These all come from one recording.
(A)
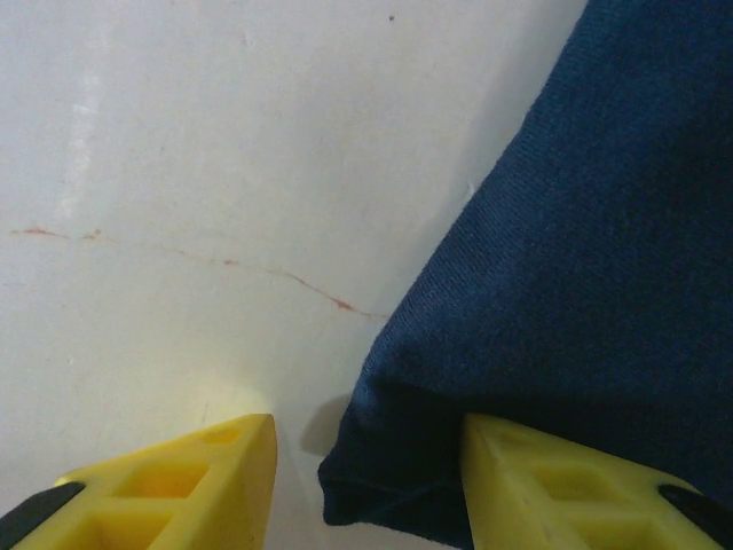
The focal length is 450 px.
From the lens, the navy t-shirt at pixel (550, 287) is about 0.079m away.
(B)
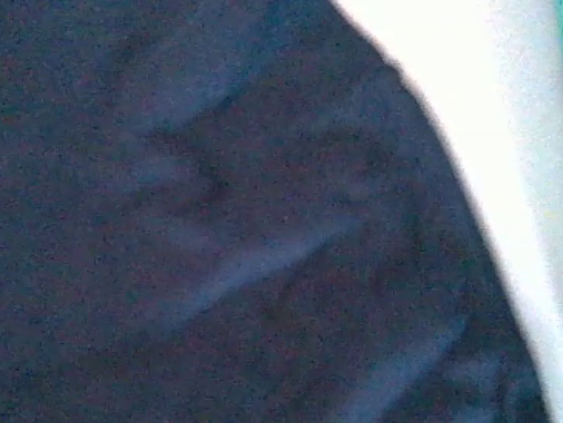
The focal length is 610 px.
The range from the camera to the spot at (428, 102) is 0.268m.
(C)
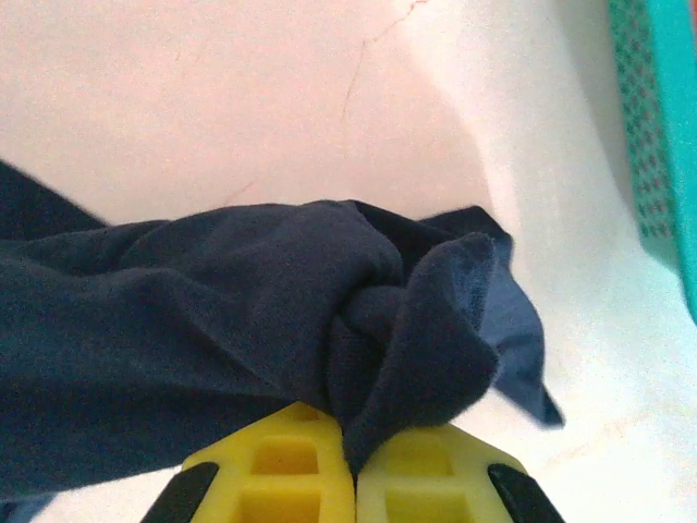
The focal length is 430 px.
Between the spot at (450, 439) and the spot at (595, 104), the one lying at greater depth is the spot at (595, 104).
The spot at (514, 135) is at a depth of 0.247m.
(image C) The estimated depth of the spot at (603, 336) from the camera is 0.241m.
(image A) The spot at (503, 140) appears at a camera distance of 0.082m.
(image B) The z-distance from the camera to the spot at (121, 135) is 0.270m.
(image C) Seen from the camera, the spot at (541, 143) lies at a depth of 0.245m.
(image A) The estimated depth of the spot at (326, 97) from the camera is 0.078m.
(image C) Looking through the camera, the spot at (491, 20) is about 0.249m away.
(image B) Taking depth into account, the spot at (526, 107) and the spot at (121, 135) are 0.175m apart.
